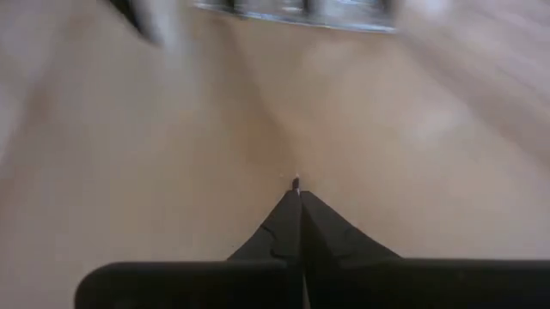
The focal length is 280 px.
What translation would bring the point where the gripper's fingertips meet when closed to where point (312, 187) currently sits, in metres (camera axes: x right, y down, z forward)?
(0.008, -0.004, 0.022)

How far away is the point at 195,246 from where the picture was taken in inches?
4.37

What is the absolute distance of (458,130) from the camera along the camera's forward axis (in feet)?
0.497

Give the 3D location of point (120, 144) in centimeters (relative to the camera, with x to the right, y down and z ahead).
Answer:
(-7.8, -0.6, 14.2)

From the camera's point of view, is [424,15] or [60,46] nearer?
[60,46]

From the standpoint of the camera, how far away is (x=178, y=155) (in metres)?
0.139

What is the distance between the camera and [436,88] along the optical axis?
171mm

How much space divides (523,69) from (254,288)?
0.762 feet

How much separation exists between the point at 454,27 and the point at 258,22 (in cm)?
15.0

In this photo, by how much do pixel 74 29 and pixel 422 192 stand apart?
0.263m

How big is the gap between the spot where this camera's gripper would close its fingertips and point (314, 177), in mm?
28

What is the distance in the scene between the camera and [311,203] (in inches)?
3.64

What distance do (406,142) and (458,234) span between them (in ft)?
0.166

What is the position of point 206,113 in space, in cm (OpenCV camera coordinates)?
(-3.7, -2.4, 15.7)

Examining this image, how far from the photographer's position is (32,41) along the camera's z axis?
0.662ft

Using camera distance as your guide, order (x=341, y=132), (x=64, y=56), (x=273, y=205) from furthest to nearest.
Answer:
(x=64, y=56)
(x=341, y=132)
(x=273, y=205)

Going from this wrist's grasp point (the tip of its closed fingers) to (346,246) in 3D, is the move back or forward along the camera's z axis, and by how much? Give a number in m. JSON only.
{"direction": "back", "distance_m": 0.045}

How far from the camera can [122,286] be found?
36mm

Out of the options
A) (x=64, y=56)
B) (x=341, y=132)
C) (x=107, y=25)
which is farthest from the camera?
(x=107, y=25)

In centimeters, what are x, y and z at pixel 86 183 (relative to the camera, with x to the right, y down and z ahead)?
(-8.6, 1.3, 12.7)

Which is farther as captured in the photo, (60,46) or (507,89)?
(60,46)

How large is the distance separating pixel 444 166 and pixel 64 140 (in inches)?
7.62

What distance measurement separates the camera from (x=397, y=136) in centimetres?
14.9

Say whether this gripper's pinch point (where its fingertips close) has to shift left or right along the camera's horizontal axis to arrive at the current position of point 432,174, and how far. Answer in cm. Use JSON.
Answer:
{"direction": "right", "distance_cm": 6.8}

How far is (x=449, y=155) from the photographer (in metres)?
0.142

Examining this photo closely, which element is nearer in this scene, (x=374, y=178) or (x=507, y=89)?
(x=374, y=178)

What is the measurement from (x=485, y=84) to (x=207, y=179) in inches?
6.97
